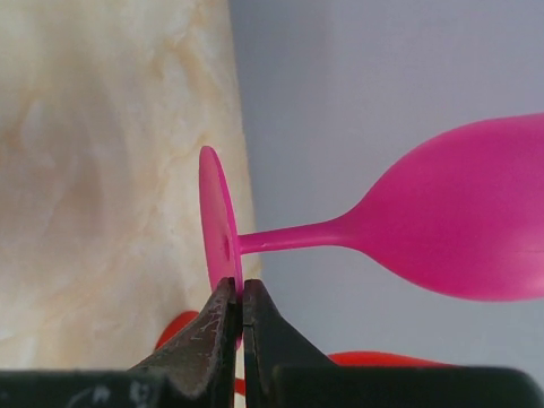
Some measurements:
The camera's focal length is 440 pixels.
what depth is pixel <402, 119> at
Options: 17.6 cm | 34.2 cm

34.2 cm

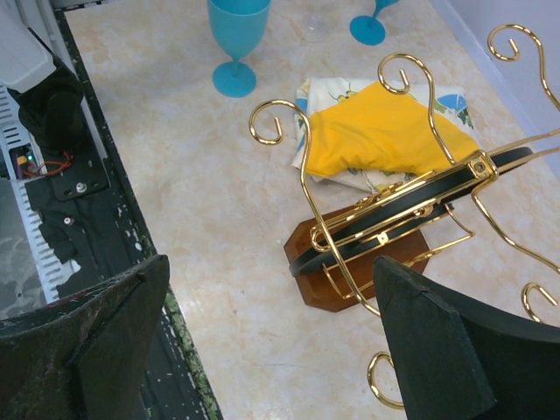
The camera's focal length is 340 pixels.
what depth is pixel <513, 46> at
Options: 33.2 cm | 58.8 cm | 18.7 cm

33.2 cm

